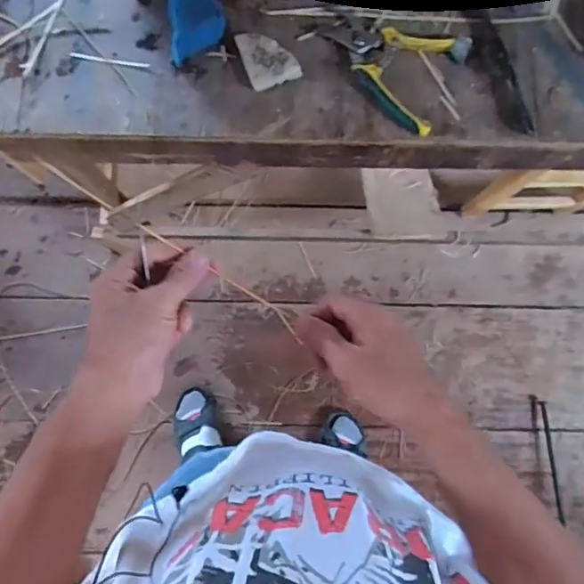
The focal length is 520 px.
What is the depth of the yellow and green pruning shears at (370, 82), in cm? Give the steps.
Edges: (326, 38), (470, 38)
Physical size across the view ≈ 17.8 cm
Size in the image = 470 - 326 = 144 px
Depth = focal length * physical size / size in the image = 520 * 17.8 / 144 = 64.3 cm
